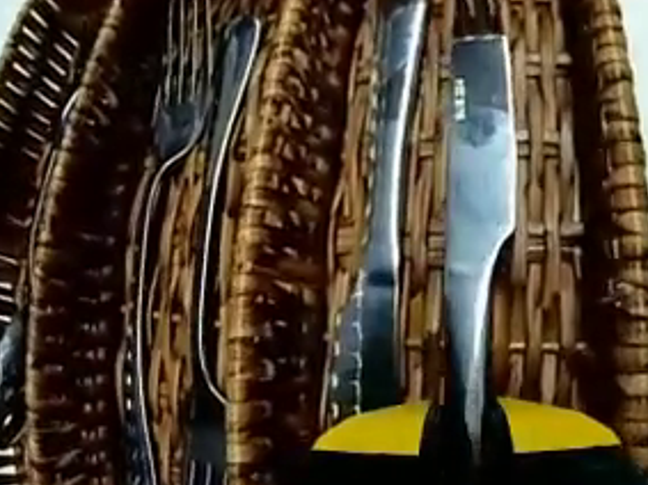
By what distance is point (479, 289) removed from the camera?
0.122 meters

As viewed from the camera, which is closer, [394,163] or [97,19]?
[394,163]

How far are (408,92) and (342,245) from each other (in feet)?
0.176

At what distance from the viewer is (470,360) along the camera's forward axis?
0.118m

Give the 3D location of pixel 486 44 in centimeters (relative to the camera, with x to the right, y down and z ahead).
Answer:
(5.1, -6.4, 14.0)

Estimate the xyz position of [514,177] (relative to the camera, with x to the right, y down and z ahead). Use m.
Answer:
(0.053, -0.018, 0.126)

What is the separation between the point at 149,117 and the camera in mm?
187

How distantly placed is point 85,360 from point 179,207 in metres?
0.067

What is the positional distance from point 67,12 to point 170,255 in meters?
0.150

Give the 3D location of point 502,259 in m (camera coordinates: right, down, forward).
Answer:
(0.049, 0.005, 0.126)

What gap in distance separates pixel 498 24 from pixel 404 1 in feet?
0.118

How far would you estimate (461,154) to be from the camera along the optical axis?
0.441 feet

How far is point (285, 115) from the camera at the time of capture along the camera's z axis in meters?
0.123

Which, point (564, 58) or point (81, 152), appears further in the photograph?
point (81, 152)

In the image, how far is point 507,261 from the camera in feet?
0.416

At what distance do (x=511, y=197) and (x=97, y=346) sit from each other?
152mm

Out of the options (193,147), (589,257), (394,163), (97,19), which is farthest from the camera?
(97,19)

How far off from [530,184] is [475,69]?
0.041 metres

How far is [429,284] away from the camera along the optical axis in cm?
13.5

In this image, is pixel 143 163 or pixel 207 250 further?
pixel 143 163

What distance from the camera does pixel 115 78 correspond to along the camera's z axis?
0.551ft

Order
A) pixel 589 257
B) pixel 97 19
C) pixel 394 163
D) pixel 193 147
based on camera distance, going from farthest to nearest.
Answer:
pixel 97 19
pixel 193 147
pixel 394 163
pixel 589 257

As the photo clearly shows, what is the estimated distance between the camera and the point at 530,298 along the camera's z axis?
123 mm
